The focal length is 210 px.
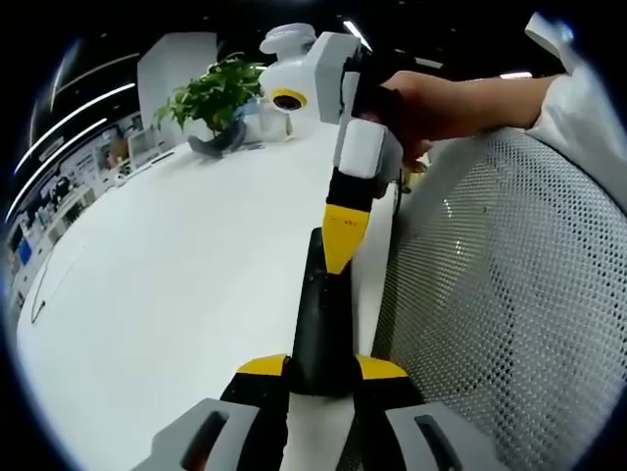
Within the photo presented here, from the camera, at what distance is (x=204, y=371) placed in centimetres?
11.2

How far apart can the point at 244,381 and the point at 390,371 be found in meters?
0.071

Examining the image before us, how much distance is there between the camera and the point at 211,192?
1.019 ft

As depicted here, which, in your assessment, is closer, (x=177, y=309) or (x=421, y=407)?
(x=421, y=407)

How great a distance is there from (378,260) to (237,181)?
289mm

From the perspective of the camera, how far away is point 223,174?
0.371m

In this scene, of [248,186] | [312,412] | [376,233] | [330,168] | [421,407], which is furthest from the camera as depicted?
[330,168]

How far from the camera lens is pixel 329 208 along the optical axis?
0.376ft

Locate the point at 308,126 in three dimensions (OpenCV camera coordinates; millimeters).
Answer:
(-65, -503, 726)

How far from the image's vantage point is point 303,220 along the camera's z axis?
0.239 metres

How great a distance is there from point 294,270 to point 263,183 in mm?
204

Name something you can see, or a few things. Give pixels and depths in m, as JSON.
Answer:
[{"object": "remote", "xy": [323, 314], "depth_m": 0.128}]

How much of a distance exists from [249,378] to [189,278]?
0.140m

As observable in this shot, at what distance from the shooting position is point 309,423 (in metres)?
0.092

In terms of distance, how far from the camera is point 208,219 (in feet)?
0.818

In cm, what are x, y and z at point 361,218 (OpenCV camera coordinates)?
(2.1, -1.8, 11.4)

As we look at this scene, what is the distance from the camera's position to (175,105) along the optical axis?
38.6 centimetres
